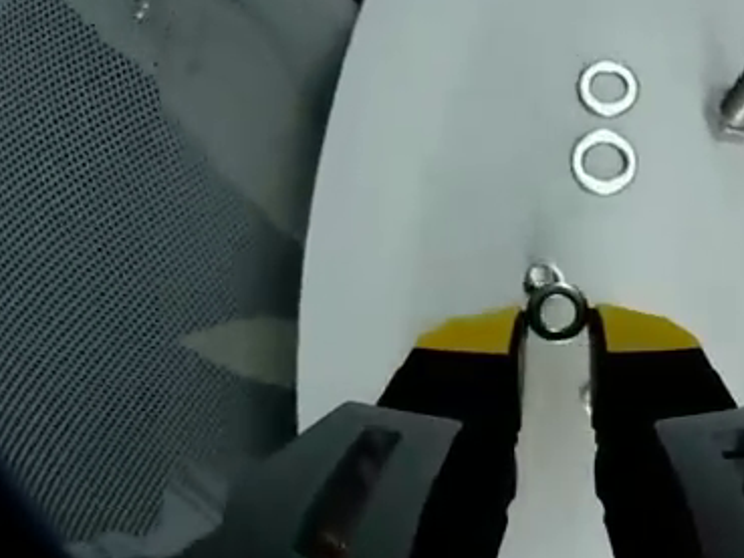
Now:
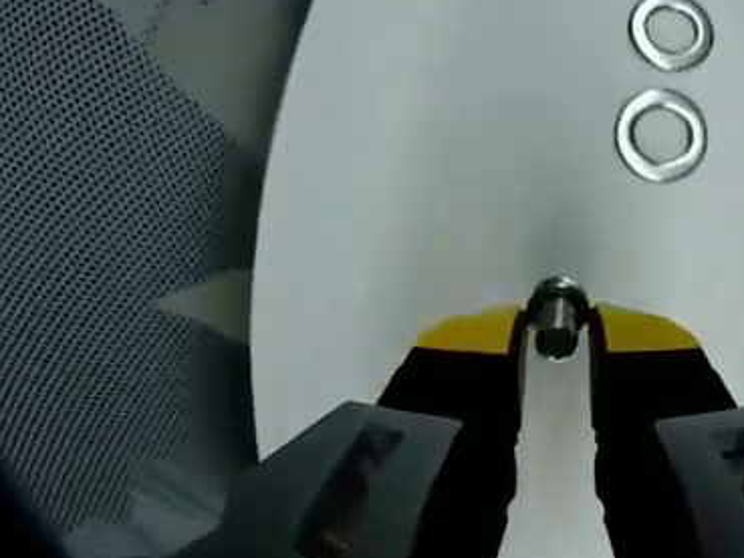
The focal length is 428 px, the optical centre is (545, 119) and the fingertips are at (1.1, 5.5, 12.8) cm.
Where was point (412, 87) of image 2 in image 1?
[421, 143]
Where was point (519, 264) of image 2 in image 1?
[507, 264]
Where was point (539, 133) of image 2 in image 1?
[516, 168]
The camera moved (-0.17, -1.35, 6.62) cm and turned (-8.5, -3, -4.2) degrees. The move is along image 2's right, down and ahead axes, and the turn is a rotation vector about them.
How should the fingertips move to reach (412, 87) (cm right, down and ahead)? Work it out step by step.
Match in image 1: (421, 143)
Lens distortion: small
Without the rotation = (421, 143) rotated by (8.5, 3, 4.2) degrees = (445, 71)
Parallax in x = 445 - 412 = 33 px
Pixels from centre = 445 - 545 = -100 px
Depth = (focal length * move right - pixels from centre * move ahead) / parallax = (428 * (-0.17) - (-100) * 6.62) / 33 = (-72.76 - (-662)) / 33 = 589.24 / 33 = 17.9 cm
Right of the camera ≈ -5.8 cm
Down from the camera ≈ -1.4 cm
From the fingertips = (right, down, depth) - fingertips = (-5.8, -1.4, 17.9) - (1.1, 5.5, 12.8) = (-6.9, -6.9, 5.1) cm
Is that point where the fingertips would close? no
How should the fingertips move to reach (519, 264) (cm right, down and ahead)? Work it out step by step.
Match in image 1: (507, 264)
Lens distortion: small
Without the rotation = (507, 264) rotated by (8.5, 3, 4.2) degrees = (523, 194)
Parallax in y = 194 - 264 = -70 px
Pixels from centre = 194 - 119 = 75 px
Depth = (focal length * move down - pixels from centre * move ahead) / parallax = (428 * (-1.35) - 75 * 6.62) / (-70) = (-577.8 - 496.5) / (-70) = -1074.3 / (-70) = 15.3 cm
Right of the camera ≈ -1.0 cm
Down from the camera ≈ 5.4 cm
From the fingertips = (right, down, depth) - fingertips = (-1.0, 5.4, 15.3) - (1.1, 5.5, 12.8) = (-2.1, -0.1, 2.5) cm
Is that point where the fingertips would close? no
